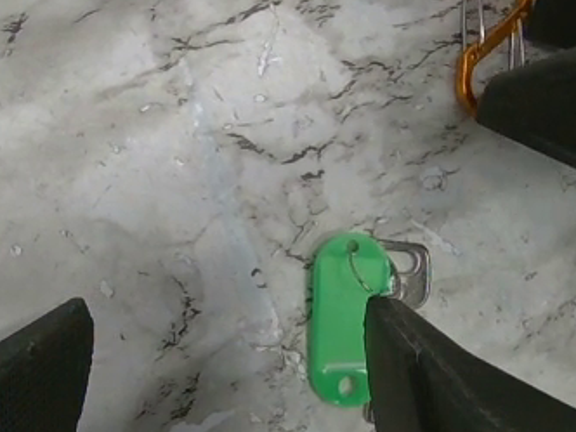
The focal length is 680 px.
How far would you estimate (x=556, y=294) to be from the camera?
219 mm

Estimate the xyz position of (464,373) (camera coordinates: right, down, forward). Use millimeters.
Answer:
(25, 23, 98)

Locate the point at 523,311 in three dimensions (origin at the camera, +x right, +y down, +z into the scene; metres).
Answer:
(0.073, 0.030, 0.215)

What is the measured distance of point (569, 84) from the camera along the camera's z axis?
0.503 ft

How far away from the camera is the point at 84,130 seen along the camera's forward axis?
16.8cm

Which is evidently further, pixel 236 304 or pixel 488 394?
pixel 236 304

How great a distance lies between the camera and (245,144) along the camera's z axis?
0.600 ft

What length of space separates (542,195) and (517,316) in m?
0.039

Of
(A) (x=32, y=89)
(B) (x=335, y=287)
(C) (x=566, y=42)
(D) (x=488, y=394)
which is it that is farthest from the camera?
(C) (x=566, y=42)

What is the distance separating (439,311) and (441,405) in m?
0.117

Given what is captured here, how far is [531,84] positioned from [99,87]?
104 millimetres

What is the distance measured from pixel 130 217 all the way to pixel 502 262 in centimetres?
11.4

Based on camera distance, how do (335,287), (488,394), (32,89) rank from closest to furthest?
1. (488,394)
2. (32,89)
3. (335,287)

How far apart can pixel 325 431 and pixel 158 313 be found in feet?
0.193

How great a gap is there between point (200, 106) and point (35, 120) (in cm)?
4.2

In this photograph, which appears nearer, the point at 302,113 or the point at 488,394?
the point at 488,394

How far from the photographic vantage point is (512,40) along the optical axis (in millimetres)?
213

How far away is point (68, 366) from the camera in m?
0.125

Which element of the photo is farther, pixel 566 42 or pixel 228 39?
pixel 566 42

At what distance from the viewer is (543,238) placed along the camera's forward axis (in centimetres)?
21.7

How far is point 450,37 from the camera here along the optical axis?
205 mm

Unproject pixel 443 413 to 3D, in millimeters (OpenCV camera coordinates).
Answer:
(20, 26, 90)

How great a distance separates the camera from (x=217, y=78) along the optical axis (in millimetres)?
180
